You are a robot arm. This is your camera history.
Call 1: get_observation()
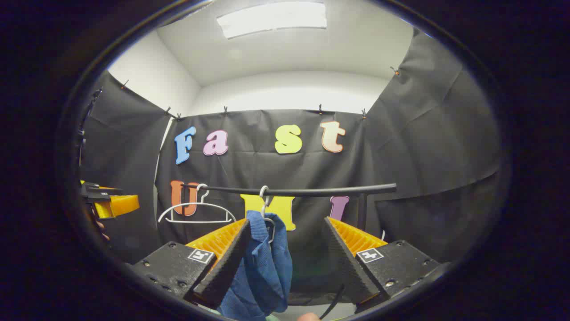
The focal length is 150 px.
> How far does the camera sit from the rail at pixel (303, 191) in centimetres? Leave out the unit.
28.4
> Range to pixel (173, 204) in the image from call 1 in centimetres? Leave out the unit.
70.7
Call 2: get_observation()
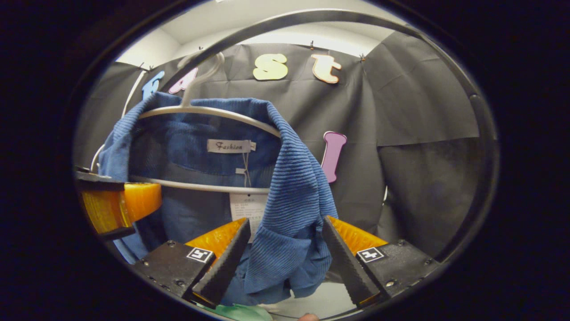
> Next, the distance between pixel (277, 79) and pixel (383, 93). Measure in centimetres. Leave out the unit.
56.8
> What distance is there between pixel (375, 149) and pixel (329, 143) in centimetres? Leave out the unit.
27.3
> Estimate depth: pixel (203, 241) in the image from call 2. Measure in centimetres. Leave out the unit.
8.4
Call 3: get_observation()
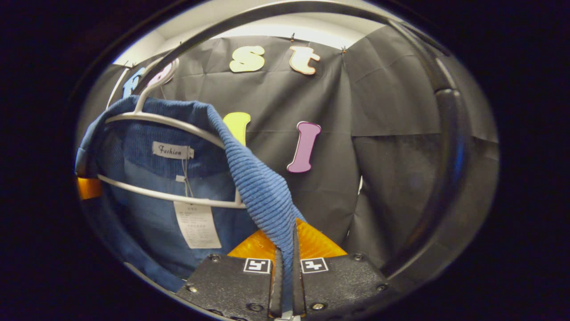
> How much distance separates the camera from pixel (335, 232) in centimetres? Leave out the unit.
76.0
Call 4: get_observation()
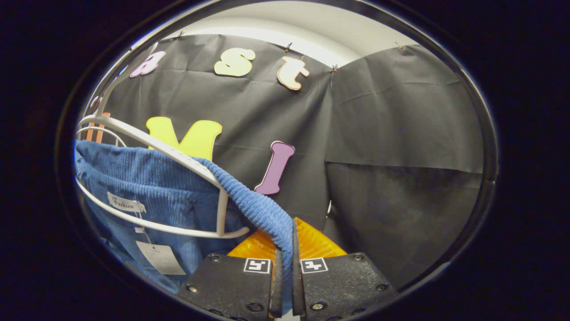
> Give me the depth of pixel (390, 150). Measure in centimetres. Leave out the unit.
43.4
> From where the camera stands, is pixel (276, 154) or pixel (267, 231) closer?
pixel (267, 231)
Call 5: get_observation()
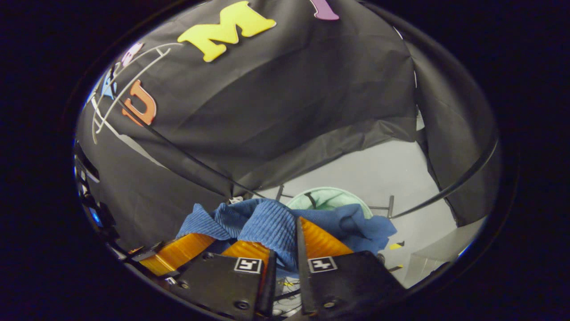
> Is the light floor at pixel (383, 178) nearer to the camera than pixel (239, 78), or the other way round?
pixel (239, 78)
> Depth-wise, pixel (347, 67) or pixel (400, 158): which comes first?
pixel (347, 67)
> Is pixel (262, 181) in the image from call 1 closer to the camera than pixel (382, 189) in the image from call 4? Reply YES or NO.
NO.
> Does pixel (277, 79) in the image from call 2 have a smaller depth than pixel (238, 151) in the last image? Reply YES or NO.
YES.
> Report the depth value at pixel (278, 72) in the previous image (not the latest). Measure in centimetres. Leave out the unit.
56.8
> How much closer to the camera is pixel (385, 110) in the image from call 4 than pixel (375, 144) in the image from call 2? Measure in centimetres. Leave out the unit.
20.0
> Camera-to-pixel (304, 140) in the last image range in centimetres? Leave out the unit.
94.9
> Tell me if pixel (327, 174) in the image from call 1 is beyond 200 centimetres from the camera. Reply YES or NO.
NO.
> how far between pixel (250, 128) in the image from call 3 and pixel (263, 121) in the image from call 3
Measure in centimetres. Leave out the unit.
7.2
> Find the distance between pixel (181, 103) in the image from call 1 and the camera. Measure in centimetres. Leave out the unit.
139.6
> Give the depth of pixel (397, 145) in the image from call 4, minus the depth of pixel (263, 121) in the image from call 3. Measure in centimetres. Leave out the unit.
-20.6
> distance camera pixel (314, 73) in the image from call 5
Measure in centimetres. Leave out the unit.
58.0
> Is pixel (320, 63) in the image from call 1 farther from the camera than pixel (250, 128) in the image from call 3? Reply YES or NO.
YES.
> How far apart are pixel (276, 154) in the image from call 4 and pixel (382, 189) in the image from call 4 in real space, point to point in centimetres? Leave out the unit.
48.1
